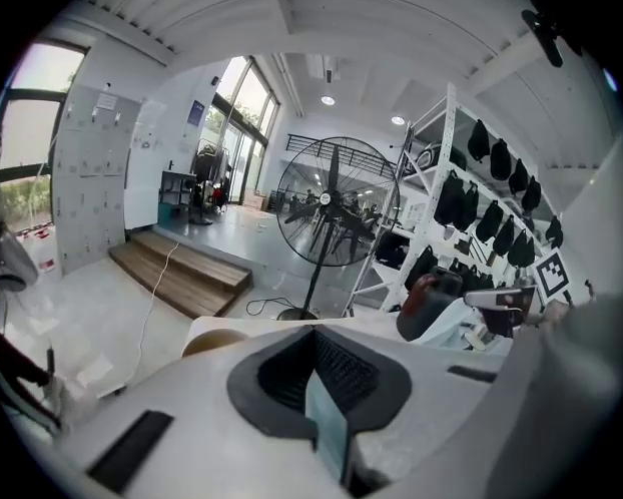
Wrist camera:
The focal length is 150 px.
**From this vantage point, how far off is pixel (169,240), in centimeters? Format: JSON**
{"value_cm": 151.7}

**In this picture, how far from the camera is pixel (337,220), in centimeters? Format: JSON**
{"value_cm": 91.3}

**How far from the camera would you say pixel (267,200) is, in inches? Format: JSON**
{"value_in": 206.7}

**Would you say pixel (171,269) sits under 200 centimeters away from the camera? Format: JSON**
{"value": true}

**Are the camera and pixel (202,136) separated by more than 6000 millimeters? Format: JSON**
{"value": false}

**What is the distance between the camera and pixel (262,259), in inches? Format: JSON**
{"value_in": 65.6}

